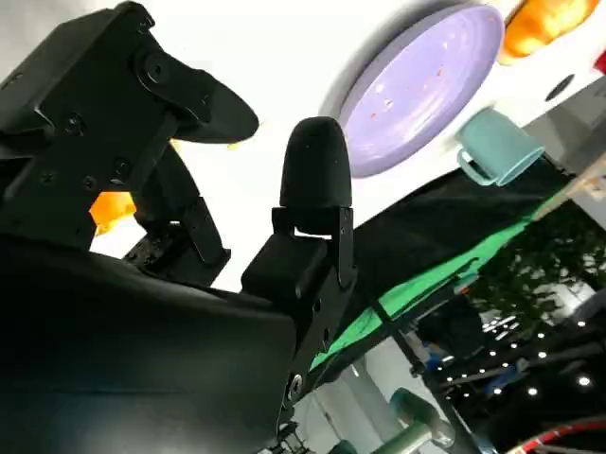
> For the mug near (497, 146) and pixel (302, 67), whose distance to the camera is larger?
mug near (497, 146)
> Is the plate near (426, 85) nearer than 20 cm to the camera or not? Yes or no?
no
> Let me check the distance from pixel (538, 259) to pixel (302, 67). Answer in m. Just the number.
3.884
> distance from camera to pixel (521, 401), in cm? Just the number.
482.6
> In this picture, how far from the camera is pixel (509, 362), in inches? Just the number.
193.6
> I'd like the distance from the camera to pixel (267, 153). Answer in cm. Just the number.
32.3
